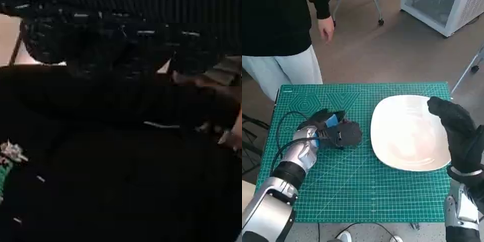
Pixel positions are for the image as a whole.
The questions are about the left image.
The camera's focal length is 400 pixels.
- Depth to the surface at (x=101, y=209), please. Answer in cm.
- about 69.0 centimetres
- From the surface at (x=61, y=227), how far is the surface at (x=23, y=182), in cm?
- about 10.6 centimetres
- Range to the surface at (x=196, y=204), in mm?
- about 694 millimetres
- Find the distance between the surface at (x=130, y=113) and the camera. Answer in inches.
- about 28.9 inches
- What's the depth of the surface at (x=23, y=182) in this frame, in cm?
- about 71.0 centimetres
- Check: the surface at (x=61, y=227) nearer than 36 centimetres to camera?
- no
